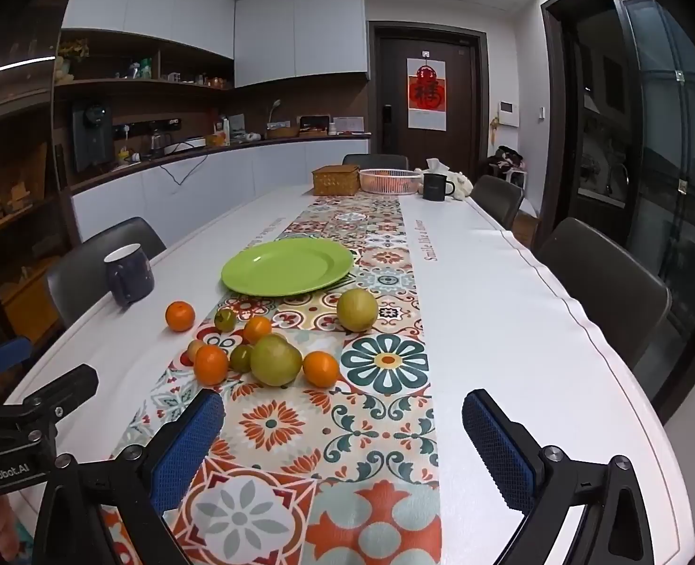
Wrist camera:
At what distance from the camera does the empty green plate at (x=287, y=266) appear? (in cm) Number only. 49.4
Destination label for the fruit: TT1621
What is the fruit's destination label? The fruit's destination label is TT1621.
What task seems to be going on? The robot seems to be about to pick up fruit, perhaps to put it on the green plate.
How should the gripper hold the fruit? Gently, without squeezing hard
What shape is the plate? Round, with a flat rim
